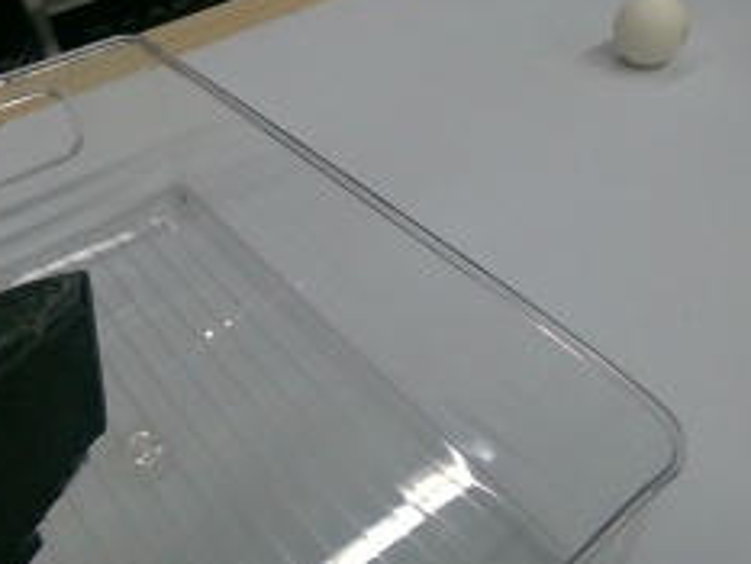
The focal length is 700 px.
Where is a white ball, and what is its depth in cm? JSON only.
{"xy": [652, 17], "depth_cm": 37.5}
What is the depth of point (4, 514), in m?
0.067
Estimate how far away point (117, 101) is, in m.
0.300
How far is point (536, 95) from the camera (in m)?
0.387
